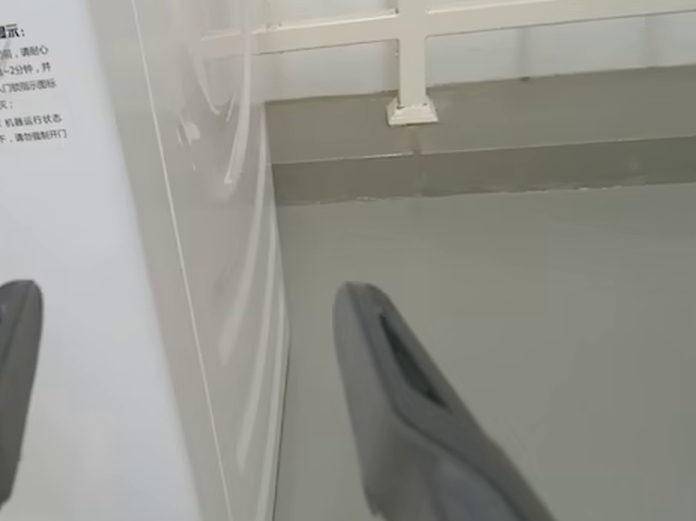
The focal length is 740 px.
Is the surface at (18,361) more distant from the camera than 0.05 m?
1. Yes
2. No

1. Yes

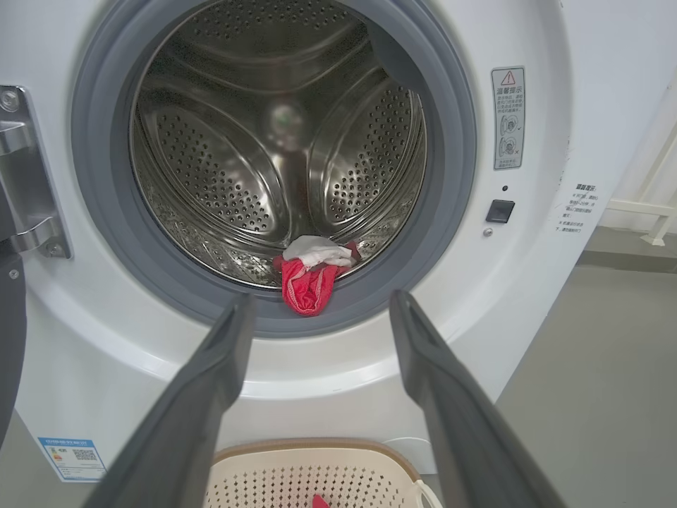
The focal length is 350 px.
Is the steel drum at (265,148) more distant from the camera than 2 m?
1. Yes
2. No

2. No

